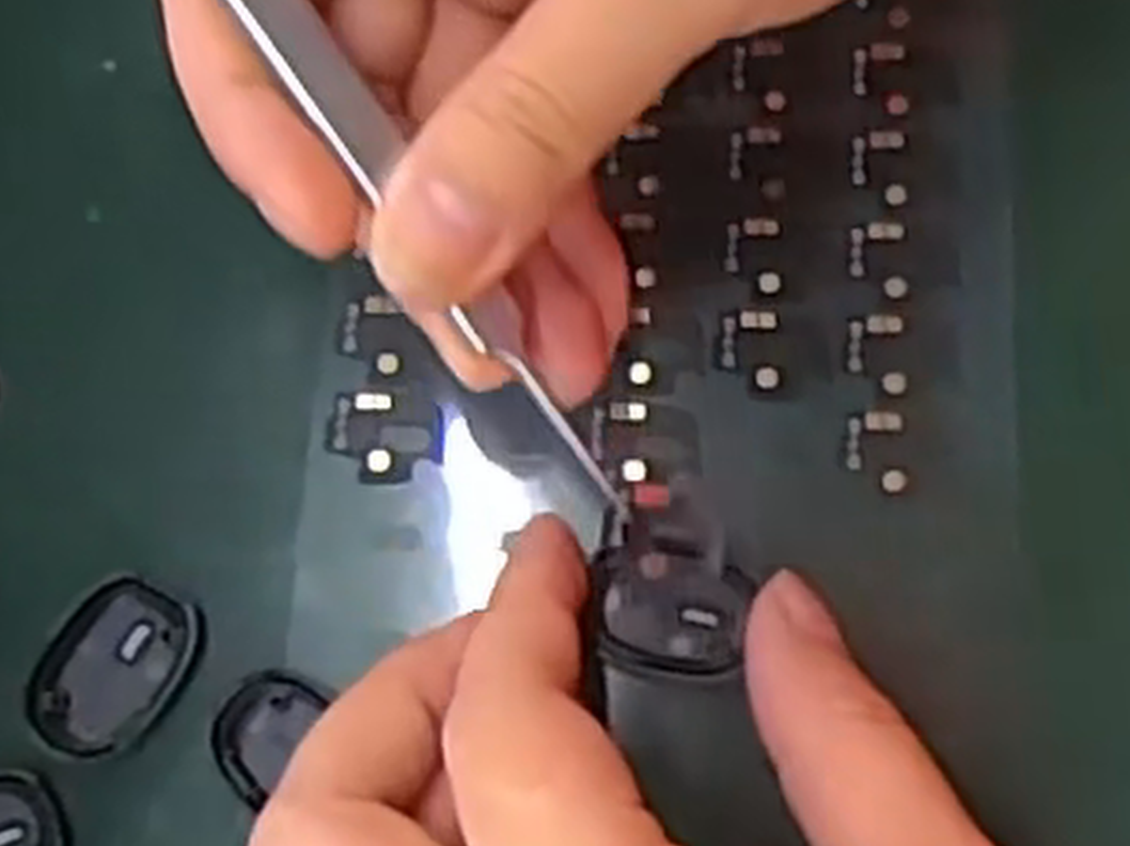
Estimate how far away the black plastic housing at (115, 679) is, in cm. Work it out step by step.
Endpoints: (165, 594), (60, 753)
Actual size ≈ 2.9 cm
Size in the image = √((165 - 60)² + (753 - 594)²) = 191 px
Focal length ≈ 1720 px
Distance from the camera = focal length · actual size / size in the image = 1720 · 2.9 / 191 = 26.1 cm
